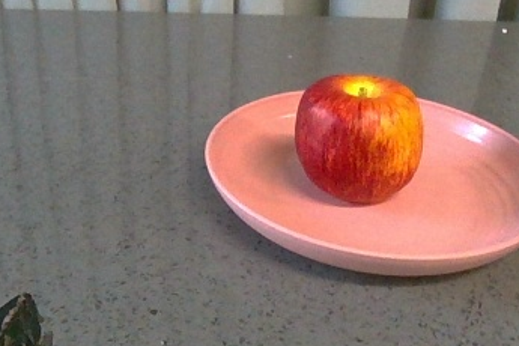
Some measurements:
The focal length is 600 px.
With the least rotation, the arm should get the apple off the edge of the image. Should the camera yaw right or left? Left
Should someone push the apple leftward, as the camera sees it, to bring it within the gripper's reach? Yes
